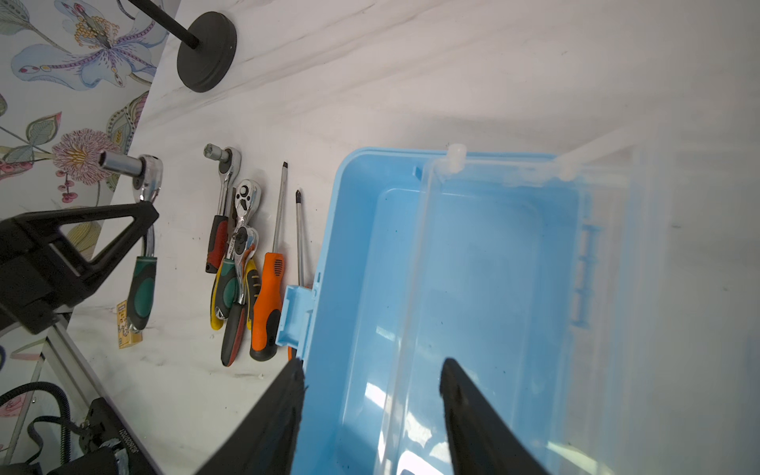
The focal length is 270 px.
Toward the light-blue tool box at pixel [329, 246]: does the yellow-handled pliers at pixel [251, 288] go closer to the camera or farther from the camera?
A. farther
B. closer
B.

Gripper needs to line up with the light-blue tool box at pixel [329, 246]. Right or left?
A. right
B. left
B.

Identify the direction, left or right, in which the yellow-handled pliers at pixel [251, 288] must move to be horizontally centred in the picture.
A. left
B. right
B.

